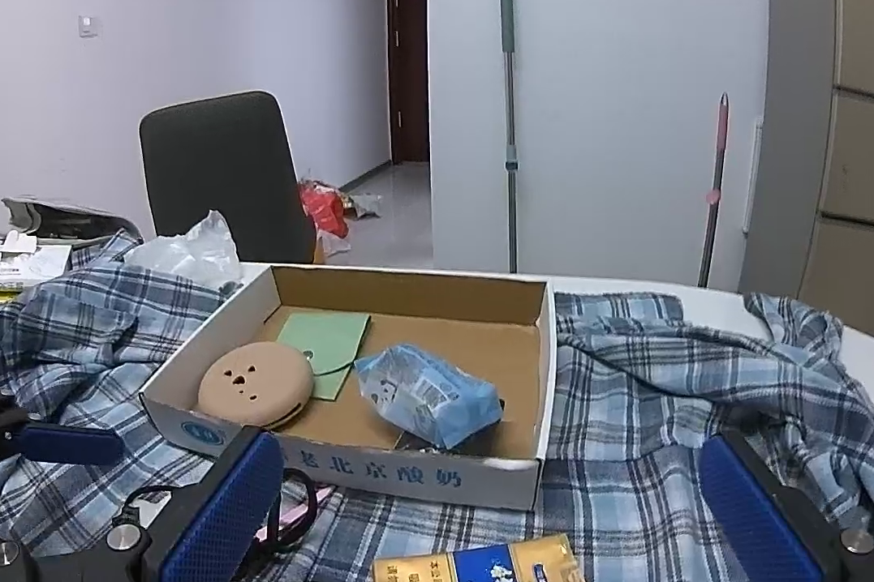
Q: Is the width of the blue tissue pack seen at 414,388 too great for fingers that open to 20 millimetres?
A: yes
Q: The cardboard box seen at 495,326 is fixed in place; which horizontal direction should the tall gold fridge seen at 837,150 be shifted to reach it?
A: left
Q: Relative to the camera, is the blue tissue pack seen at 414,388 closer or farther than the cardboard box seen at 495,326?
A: closer
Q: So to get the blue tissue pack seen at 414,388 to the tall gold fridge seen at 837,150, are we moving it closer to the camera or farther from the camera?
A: farther
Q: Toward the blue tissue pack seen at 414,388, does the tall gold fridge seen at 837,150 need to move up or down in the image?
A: down
